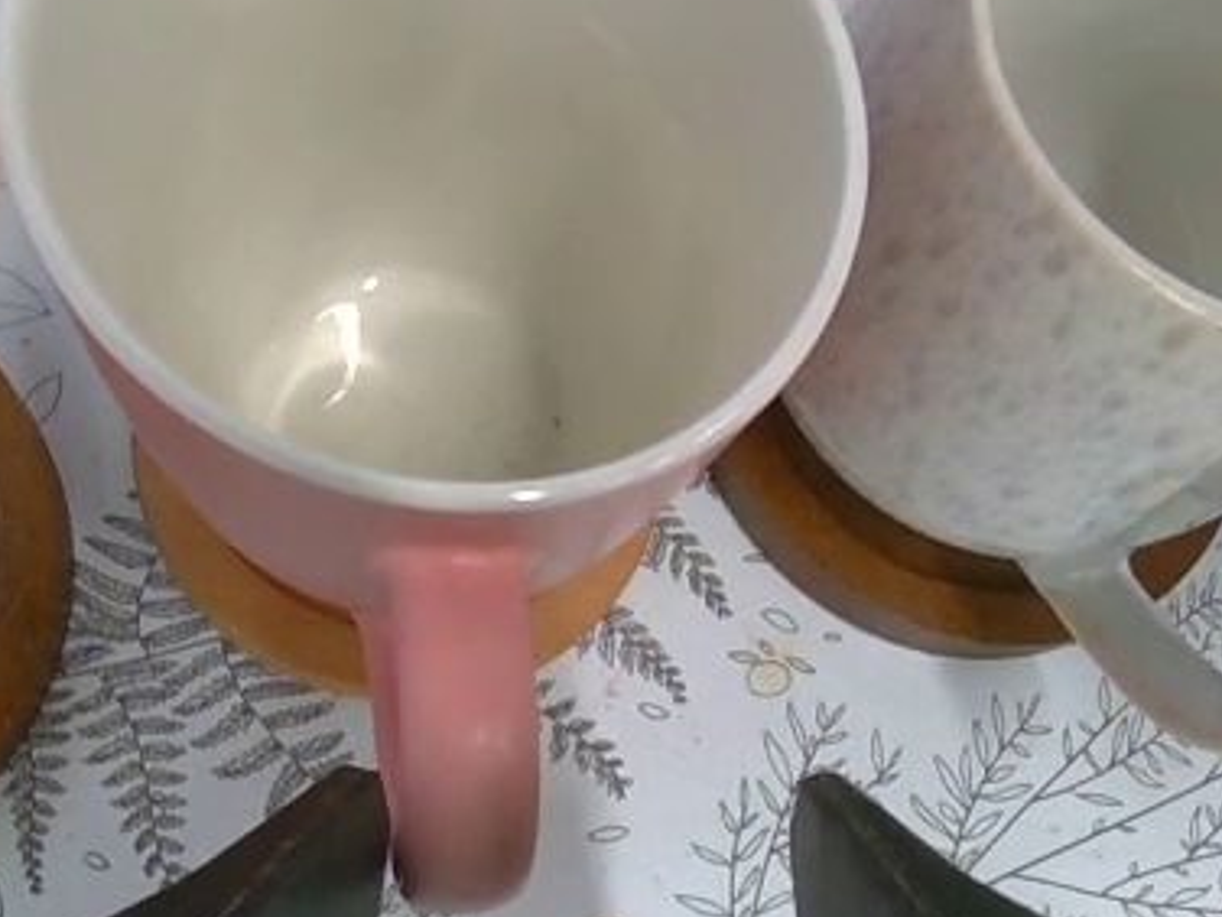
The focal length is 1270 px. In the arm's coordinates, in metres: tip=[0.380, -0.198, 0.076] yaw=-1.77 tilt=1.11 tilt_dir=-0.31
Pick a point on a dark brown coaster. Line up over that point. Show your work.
Dark brown coaster: pixel (921, 593)
Going straight down, the gripper lands at: (508, 837)
Gap right in the image ≈ 0.071 m
Gap up in the image ≈ 0.042 m
Image right, in the arm's axes = (cos(yaw), sin(yaw)) = (cos(-1.77), sin(-1.77)) = (-0.198, -0.980)
Image up, in the arm's axes = (-sin(yaw), cos(yaw)) = (0.980, -0.198)
Move = gap right * image right + gap up * image up = 0.071 * (-0.198, -0.980) + 0.042 * (0.980, -0.198) = (0.027, -0.078) m
Goal = tip + move = (0.380, -0.198) + (0.027, -0.078) = (0.407, -0.276) m
Length of the move = sqrt(0.027^2 + (-0.078)^2) = 0.083 m
Lined up before moving (within 0.02 m)? 0.083 >= 0.02, so no
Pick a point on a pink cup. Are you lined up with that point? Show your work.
Pink cup: pixel (437, 186)
Going straight down, the gripper lands at: (508, 837)
Gap right in the image ≈ -0.018 m
Gap up in the image ≈ 0.088 m
Image right, in the arm's axes = (cos(yaw), sin(yaw)) = (cos(-1.77), sin(-1.77)) = (-0.198, -0.980)
Image up, in the arm's axes = (-sin(yaw), cos(yaw)) = (0.980, -0.198)
Move = gap right * image right + gap up * image up = -0.018 * (-0.198, -0.980) + 0.088 * (0.980, -0.198) = (0.090, 0.000) m
Goal = tip + move = (0.380, -0.198) + (0.090, 0.000) = (0.470, -0.198) m
Length of the move = sqrt(0.090^2 + 0.000^2) = 0.090 m
Lined up (within 0.02 m)? 0.090 >= 0.02, so no
